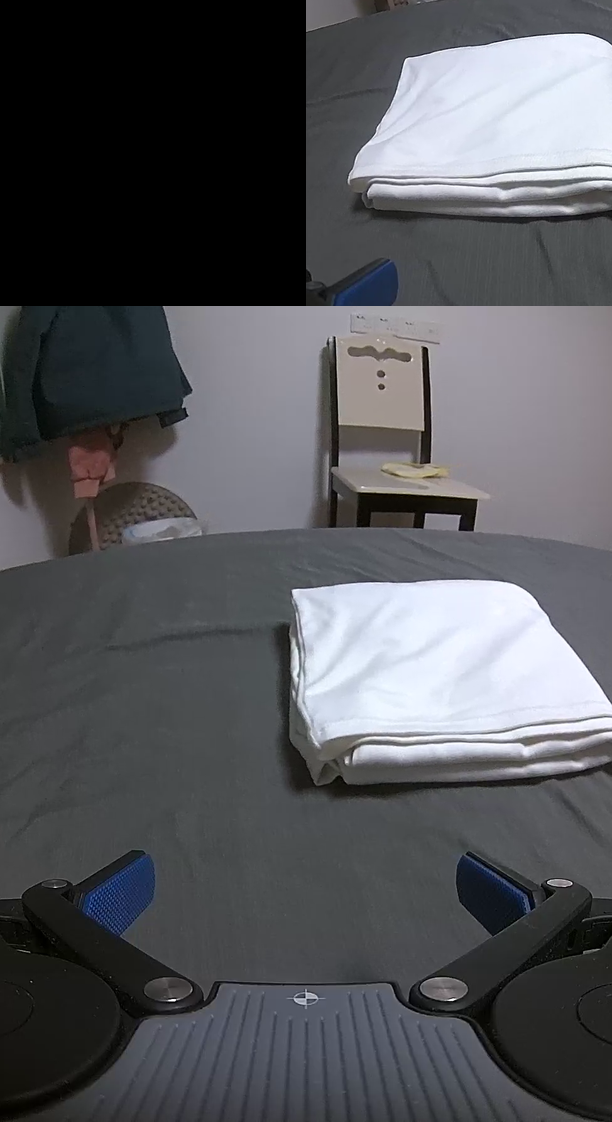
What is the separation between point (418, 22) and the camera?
0.64 m

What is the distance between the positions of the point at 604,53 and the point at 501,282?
223mm

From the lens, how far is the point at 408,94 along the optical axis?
14.47 inches

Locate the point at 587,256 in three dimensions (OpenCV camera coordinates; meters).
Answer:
(0.079, 0.065, 0.229)

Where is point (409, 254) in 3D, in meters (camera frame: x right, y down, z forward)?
(-0.036, 0.070, 0.268)

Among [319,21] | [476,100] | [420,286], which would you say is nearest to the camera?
[420,286]

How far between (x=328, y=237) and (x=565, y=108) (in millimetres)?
214

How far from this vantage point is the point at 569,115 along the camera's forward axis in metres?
0.28

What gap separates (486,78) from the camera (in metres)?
0.34

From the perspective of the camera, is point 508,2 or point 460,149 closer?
point 460,149

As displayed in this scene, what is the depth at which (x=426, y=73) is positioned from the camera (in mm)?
376

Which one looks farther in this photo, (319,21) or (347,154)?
(319,21)

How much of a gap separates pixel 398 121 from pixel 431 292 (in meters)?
0.15

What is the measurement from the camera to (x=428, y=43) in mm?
561

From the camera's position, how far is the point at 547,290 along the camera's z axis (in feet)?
0.72

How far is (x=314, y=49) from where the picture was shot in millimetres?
686

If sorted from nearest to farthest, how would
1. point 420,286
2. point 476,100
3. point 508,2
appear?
point 420,286, point 476,100, point 508,2

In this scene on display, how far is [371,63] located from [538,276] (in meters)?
0.43

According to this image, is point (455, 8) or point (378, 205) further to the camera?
point (455, 8)

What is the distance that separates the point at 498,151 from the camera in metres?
0.28

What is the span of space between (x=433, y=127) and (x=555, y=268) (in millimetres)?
147

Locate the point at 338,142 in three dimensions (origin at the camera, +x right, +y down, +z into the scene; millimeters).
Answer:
(-132, -13, 419)

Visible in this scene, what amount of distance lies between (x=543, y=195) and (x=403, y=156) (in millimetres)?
112
